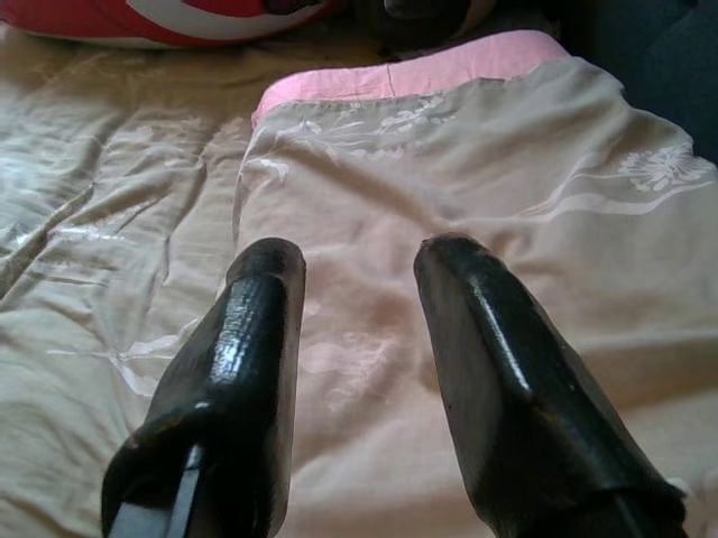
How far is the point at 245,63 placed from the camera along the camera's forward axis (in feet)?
2.35

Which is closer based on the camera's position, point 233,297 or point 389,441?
point 233,297

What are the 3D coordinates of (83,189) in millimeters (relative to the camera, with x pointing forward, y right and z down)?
(554, -340, -90)

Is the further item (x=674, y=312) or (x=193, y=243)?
(x=193, y=243)

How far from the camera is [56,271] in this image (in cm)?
47.6

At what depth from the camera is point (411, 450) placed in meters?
0.23

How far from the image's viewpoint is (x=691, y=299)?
0.22m

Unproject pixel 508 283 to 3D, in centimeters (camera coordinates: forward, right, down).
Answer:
(7.2, 2.4, 0.3)

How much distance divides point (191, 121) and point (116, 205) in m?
0.17

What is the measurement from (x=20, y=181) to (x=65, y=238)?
0.14m

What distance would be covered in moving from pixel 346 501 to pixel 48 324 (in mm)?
369

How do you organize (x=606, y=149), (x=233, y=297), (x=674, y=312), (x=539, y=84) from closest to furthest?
(x=233, y=297) < (x=674, y=312) < (x=606, y=149) < (x=539, y=84)

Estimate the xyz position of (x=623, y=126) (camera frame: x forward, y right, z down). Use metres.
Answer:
(0.341, 0.201, -0.104)

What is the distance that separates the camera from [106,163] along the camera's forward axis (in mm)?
586

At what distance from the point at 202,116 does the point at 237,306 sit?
2.139ft

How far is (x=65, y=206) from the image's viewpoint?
53.5 centimetres

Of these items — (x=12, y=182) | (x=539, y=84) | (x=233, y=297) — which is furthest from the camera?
(x=12, y=182)

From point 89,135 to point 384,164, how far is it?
473 millimetres

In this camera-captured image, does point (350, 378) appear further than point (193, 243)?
No

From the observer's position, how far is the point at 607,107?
14.09 inches

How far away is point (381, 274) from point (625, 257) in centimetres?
14.4

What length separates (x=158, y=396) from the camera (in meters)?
0.06

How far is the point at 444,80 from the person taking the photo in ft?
1.51
